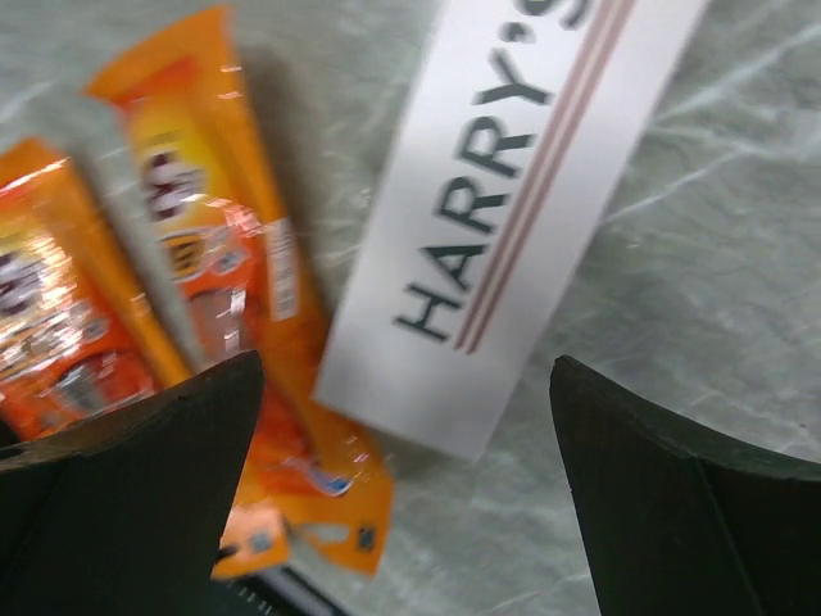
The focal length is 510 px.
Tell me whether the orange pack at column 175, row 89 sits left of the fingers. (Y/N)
Y
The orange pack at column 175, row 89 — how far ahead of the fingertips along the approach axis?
Roughly 5.6 centimeters.
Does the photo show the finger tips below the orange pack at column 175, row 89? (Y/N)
Y.
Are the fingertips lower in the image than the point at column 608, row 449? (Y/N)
N.
